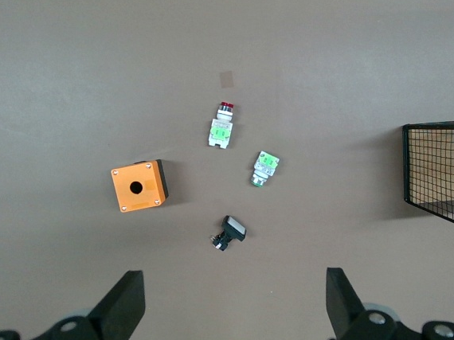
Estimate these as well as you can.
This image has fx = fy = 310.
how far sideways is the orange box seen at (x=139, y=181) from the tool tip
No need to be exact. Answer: Left 8 in.
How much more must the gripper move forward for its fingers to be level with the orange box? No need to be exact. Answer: 14 in.
